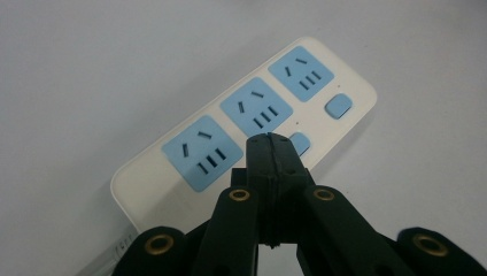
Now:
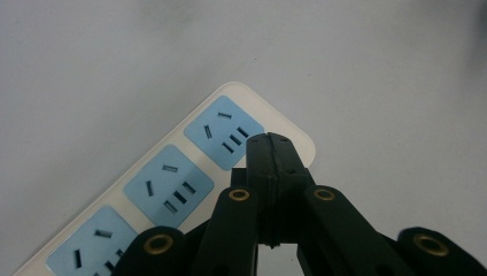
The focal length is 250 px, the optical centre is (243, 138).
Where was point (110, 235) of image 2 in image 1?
[210, 136]
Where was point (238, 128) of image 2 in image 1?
[312, 72]
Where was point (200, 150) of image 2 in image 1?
[281, 84]
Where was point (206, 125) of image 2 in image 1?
[286, 66]
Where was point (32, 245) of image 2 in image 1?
[134, 150]
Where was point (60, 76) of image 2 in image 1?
[156, 25]
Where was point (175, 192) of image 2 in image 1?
[261, 113]
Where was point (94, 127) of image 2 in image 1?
[184, 67]
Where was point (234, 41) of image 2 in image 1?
[301, 13]
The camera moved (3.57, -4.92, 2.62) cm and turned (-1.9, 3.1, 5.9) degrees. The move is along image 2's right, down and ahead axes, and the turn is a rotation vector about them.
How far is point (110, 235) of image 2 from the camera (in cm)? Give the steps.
Match in image 1: (210, 136)
Lens distortion: small
With the camera's turn undone = (210, 136) rotated by (1.9, -3.1, -5.9) degrees = (196, 132)
Parallax in y = 132 − 235 = -103 px
Pixels from centre = 132 − 138 = -6 px
Depth = (focal length × move down − pixels from centre × move ahead) / parallax = (250 × (-4.92) − (-6) × 2.62) / (-103) = (-1230 − (-15.72)) / (-103) = -1214.28 / (-103) = 11.8 cm
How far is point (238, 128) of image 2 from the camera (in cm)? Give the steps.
Match in image 1: (312, 72)
Lens distortion: small
With the camera's turn undone = (312, 72) rotated by (1.9, -3.1, -5.9) degrees = (291, 58)
Parallax in y = 58 − 128 = -70 px
Pixels from centre = 58 − 138 = -80 px
Depth = (focal length × move down − pixels from centre × move ahead) / parallax = (250 × (-4.92) − (-80) × 2.62) / (-70) = (-1230 − (-209.6)) / (-70) = -1020.4 / (-70) = 14.6 cm
